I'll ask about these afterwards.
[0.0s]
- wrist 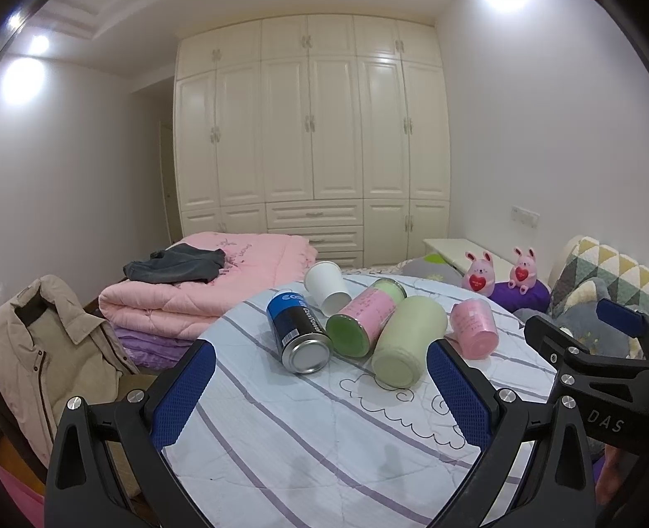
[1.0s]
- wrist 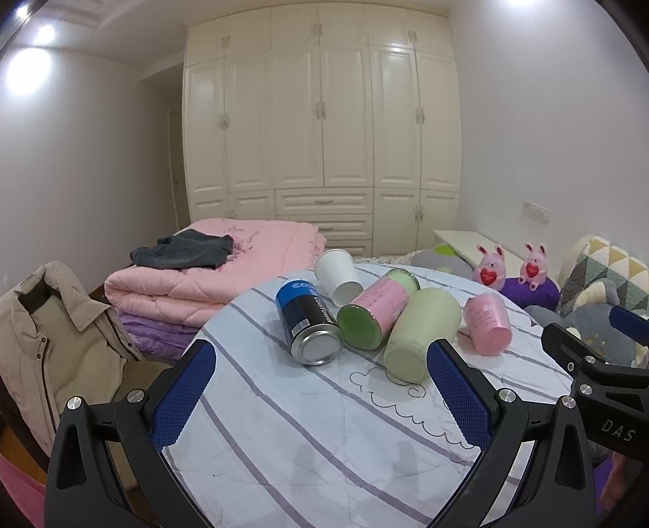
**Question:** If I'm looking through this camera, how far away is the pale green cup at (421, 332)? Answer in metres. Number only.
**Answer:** 0.25

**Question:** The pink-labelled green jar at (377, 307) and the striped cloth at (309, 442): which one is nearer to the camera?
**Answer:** striped cloth

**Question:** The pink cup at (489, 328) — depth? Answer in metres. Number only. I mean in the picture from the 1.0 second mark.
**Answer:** 0.26

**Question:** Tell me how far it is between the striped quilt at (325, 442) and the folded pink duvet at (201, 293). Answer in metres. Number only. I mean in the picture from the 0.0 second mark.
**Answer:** 0.81

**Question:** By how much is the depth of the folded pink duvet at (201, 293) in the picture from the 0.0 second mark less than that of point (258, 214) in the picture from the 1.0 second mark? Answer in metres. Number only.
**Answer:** 1.19

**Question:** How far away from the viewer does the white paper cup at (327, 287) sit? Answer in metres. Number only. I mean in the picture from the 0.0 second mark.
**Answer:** 0.41

